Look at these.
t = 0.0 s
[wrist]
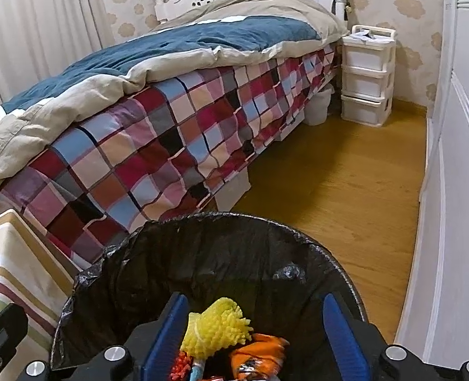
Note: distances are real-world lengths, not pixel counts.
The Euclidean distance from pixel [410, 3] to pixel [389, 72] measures 0.53 meters.
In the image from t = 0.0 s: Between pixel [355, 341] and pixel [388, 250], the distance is 0.94 meters.
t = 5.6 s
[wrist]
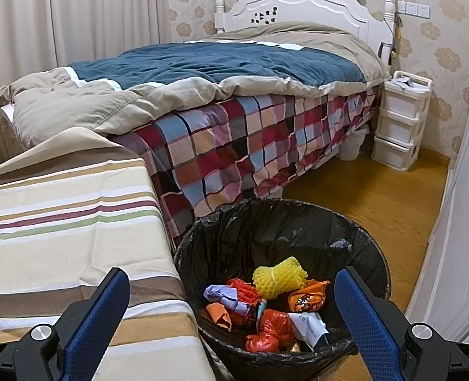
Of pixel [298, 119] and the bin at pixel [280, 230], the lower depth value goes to the bin at pixel [280, 230].
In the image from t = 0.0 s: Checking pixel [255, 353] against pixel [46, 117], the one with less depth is pixel [255, 353].
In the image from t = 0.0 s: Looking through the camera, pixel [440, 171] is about 0.69 meters away.
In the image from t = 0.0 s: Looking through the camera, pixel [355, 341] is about 0.07 meters away.
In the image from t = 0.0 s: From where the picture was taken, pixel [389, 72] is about 1.38 meters away.
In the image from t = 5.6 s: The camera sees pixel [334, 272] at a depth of 0.40 meters.
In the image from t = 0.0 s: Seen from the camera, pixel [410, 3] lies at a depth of 1.22 meters.
